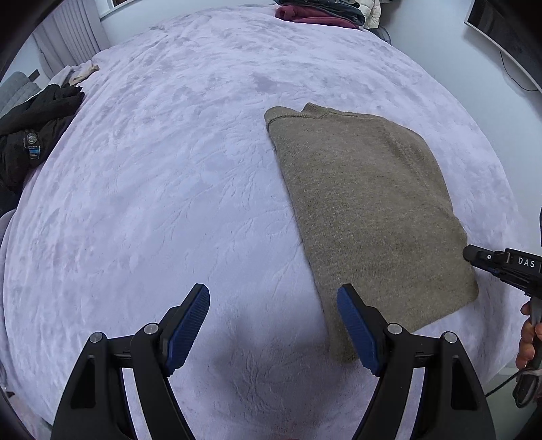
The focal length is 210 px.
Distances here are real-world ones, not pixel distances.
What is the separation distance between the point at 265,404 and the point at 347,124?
0.329 m

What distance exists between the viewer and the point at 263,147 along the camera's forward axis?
25.0cm

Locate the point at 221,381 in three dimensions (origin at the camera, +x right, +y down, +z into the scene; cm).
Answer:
(-5.0, 14.7, 15.8)

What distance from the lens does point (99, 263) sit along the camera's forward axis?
204 millimetres

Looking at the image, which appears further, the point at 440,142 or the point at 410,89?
the point at 410,89

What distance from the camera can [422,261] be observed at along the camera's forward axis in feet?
0.555

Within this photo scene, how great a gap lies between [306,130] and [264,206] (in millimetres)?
102

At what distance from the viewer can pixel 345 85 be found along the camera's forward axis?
292mm

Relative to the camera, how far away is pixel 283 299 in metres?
0.185

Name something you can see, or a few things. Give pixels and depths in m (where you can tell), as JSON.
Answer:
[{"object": "khaki knitted sweater", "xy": [366, 210], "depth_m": 0.179}, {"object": "dark screen", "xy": [502, 41]}, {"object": "lilac bed cover", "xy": [169, 169], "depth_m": 0.247}]

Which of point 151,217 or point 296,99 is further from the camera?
point 296,99

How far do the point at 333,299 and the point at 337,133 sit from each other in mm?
183

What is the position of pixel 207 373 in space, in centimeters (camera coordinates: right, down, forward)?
(-6.4, 14.0, 16.2)

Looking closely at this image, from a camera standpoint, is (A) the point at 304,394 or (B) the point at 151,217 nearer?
(A) the point at 304,394

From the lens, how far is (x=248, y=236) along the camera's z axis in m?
0.212

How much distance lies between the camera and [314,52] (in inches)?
13.44

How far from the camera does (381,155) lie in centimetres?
20.8

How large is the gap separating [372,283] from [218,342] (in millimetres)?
152
